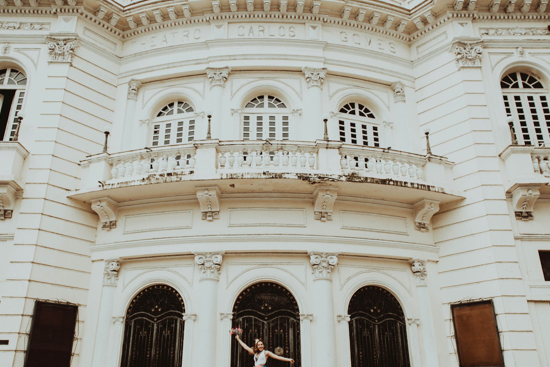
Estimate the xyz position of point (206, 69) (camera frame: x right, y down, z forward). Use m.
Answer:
(-2.10, -3.48, 13.82)

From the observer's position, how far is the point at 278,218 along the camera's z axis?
1155 cm

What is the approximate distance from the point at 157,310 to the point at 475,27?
41.7 feet

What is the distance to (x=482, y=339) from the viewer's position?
1063 cm

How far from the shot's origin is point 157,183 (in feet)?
36.5

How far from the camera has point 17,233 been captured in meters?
11.1

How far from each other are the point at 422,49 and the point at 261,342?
421 inches

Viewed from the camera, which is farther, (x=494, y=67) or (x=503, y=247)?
(x=494, y=67)

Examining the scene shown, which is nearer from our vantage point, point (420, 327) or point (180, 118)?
point (420, 327)

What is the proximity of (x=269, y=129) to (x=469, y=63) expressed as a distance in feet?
20.7

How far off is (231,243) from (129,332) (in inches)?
136

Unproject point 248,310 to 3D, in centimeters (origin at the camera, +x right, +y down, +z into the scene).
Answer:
(-67, 319, 1099)

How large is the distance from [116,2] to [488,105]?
464 inches

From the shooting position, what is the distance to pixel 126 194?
38.5 ft

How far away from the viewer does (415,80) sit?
1475cm

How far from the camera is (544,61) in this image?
46.1ft

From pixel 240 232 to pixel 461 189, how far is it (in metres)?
6.17

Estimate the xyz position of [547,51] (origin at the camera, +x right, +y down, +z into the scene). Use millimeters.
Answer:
(8427, -4082, 14181)

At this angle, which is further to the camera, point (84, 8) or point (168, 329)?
point (84, 8)

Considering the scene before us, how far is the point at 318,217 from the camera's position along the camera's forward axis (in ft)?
38.0

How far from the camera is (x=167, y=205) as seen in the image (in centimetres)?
1185
